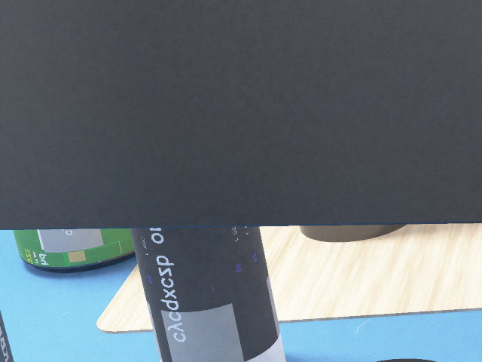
i need the depth for point <480, 56>
(A) 18.2cm
(B) 27.4cm
(C) 41.2cm
C
Need depth of point <192, 262> from the camera.
(A) 28.8cm
(B) 55.0cm
B
Between point <259, 123> and point <299, 337>, which is further from where the shot was taken?
(A) point <299, 337>
(B) point <259, 123>
A
what is distance of point <258, 63> to the camera
(A) 72.1cm
(B) 16.3cm
(C) 43.9cm
(D) 26.7cm
C
distance camera point <366, 65>
(A) 9.8cm
(B) 20.4cm
(C) 4.7cm
(D) 42.6cm
D
Distance of point <314, 210> from the lens?
(A) 45.0cm
(B) 87.0cm
A
How far is point <259, 123> from point <314, 210>?
(A) 3.0cm
(B) 1.8cm
(C) 1.0cm
(D) 5.2cm
A
